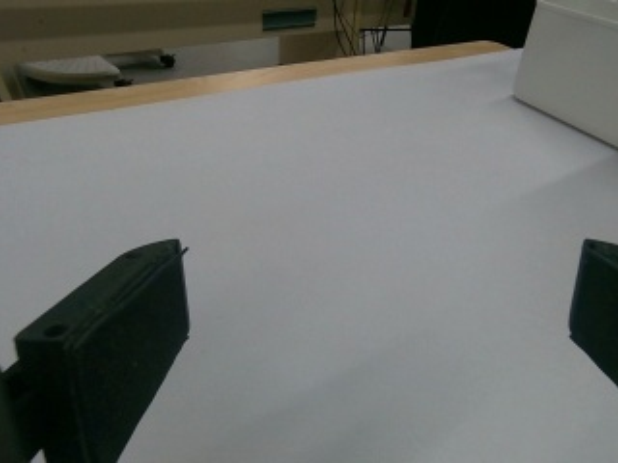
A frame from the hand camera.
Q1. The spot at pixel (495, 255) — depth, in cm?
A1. 24.5

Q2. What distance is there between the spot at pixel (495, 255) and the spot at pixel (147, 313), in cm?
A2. 21.8

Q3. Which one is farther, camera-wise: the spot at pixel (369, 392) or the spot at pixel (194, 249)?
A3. spot at pixel (194, 249)

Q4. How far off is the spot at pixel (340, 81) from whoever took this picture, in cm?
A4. 43.6

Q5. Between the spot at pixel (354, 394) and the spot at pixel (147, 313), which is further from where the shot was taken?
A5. spot at pixel (354, 394)

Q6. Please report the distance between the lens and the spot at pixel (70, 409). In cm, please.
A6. 6.1

